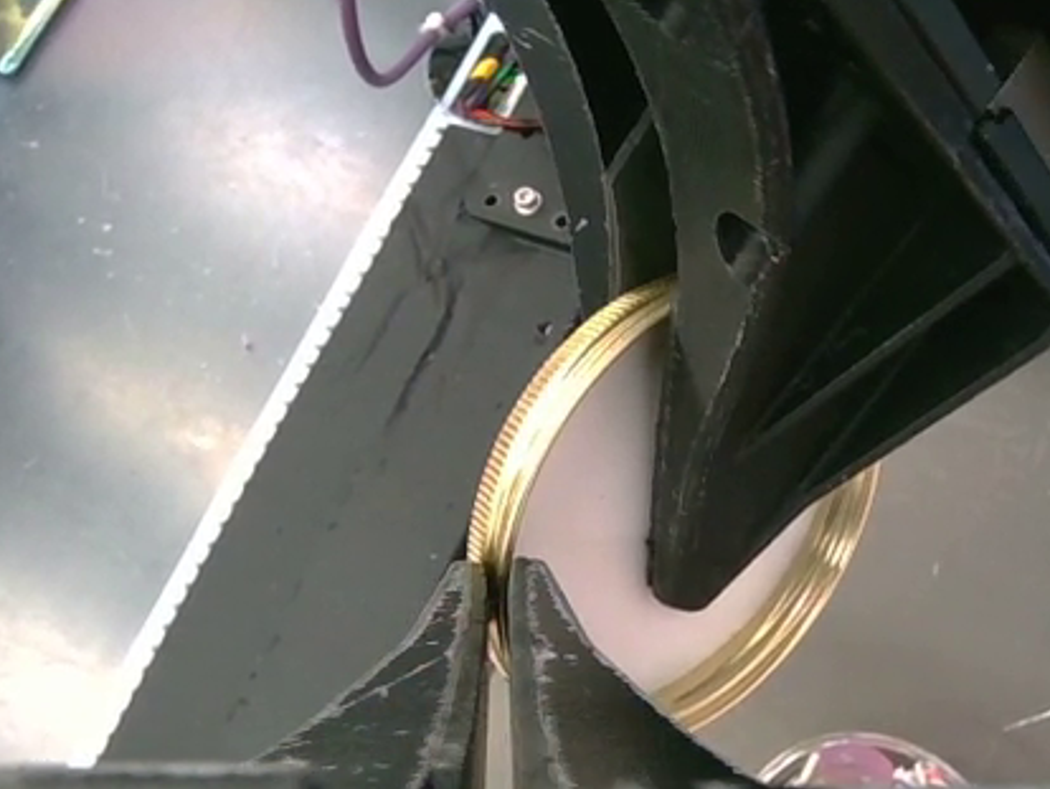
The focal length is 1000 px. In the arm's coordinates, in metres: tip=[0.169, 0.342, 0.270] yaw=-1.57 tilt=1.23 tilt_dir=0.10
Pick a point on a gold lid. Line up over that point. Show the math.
Gold lid: pixel (698, 696)
Where the gripper would land: (694, 726)
Gap right in the picture ~ 0.023 m
Gap up in the picture ~ -0.011 m (as if seen from straight overhead; perspective puts the point's pixel above the landing spot)
Picture right, in the arm's axes = (cos(yaw), sin(yaw)) = (cos(-1.57), sin(-1.57)) = (0.001, -1.000)
Picture up, in the arm's axes = (-sin(yaw), cos(yaw)) = (1.000, 0.001)
Move = gap right * picture right + gap up * picture up = 0.023 * (0.001, -1.000) + (-0.011) * (1.000, 0.001) = (-0.011, -0.023) m
New position = tip + move = (0.169, 0.342) + (-0.011, -0.023) = (0.158, 0.319) m
Distance to move = sqrt((-0.011)**2 + (-0.023)**2) = 0.025 m
Lined up to begin with (within 0.02 m)? 0.025 >= 0.02, so no
